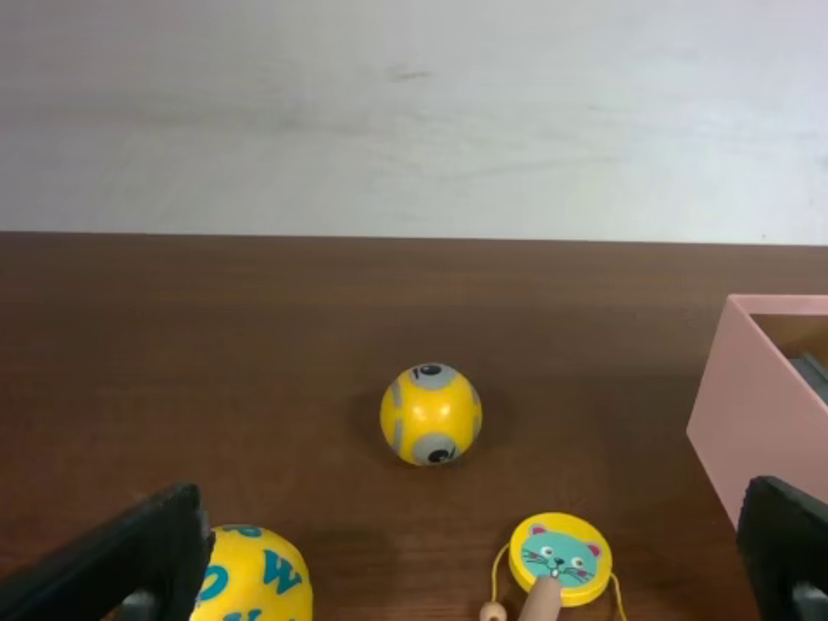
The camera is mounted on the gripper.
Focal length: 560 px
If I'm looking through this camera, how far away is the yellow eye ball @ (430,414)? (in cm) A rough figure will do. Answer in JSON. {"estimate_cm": 30}
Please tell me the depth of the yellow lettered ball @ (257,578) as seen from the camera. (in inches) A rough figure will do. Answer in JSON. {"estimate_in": 8}
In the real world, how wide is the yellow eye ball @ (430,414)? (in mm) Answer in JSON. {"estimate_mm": 58}
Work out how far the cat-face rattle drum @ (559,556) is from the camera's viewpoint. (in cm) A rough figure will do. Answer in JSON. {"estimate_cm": 27}
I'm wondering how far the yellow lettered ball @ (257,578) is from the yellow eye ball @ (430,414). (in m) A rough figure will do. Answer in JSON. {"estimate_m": 0.12}
